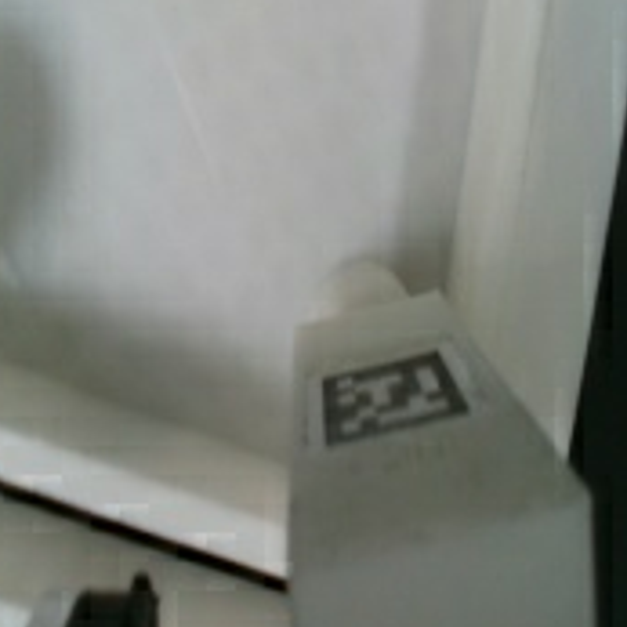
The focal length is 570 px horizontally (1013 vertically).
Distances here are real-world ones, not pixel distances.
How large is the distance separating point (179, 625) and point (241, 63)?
7.3 cm

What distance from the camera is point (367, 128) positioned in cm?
13.9

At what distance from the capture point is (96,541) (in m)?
0.126

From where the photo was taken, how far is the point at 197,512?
0.122 metres

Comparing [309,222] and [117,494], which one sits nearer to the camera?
[117,494]

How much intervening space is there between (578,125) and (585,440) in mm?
58

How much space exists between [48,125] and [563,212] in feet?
0.380

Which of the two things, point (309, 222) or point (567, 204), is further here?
point (309, 222)

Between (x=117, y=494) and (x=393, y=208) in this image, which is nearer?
(x=117, y=494)

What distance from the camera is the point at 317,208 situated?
140 mm

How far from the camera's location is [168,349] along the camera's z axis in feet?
0.462

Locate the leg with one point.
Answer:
(436, 541)

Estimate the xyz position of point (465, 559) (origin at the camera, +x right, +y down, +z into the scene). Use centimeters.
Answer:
(1.6, 1.4, 5.7)

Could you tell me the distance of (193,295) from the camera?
0.460ft

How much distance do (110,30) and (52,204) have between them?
0.026 metres

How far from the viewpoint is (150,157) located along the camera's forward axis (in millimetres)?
138

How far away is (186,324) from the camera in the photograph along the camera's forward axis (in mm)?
141

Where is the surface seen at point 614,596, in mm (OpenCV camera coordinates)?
(86, 46, 158)
